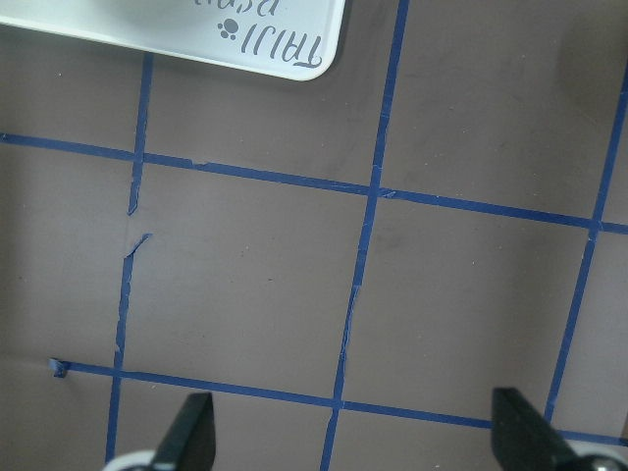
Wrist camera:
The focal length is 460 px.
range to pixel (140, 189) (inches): 18.7
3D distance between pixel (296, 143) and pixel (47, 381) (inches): 15.0
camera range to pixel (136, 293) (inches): 19.3
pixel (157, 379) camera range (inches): 19.9
